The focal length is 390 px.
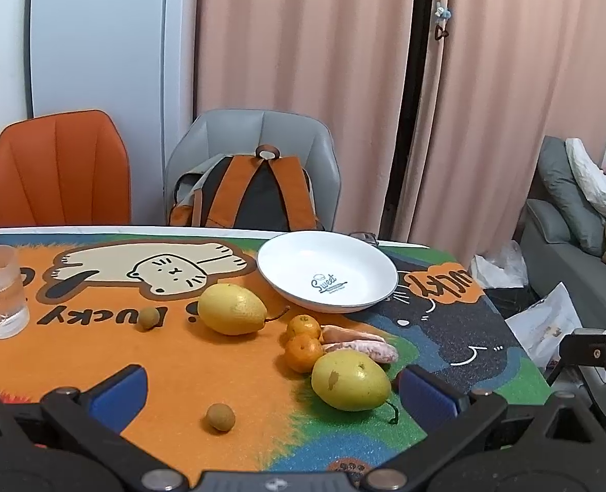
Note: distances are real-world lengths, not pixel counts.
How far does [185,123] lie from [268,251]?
3.064ft

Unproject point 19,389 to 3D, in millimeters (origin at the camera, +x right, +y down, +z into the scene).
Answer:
(-313, 154, 317)

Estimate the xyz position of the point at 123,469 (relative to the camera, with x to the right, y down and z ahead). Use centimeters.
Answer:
(-3.2, 4.0, 5.5)

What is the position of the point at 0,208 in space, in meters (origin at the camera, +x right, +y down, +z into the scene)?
(-0.902, -0.136, 0.889)

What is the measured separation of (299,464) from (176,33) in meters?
1.194

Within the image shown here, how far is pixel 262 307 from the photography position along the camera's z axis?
0.452 m

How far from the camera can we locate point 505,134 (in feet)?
5.811

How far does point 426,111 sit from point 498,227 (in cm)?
86.2

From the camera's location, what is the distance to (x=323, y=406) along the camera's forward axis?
377 millimetres

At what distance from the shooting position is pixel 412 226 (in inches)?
77.21

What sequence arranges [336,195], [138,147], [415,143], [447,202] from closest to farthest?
[336,195]
[138,147]
[415,143]
[447,202]

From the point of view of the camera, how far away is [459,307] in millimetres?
570

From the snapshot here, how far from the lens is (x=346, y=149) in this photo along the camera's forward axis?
174.5 cm

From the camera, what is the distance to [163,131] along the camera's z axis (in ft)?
3.831

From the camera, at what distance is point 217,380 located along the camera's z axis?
390 millimetres

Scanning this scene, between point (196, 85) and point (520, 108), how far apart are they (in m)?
1.629

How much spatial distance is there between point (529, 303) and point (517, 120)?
0.962m

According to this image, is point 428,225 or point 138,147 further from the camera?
point 428,225

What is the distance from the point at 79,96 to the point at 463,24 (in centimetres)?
163.6

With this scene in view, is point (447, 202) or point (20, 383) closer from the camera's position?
point (20, 383)

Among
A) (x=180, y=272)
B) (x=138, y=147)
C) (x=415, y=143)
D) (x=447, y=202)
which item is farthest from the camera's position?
(x=447, y=202)

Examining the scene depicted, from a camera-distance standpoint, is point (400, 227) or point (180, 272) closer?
point (180, 272)

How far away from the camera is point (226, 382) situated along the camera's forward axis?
0.391 meters
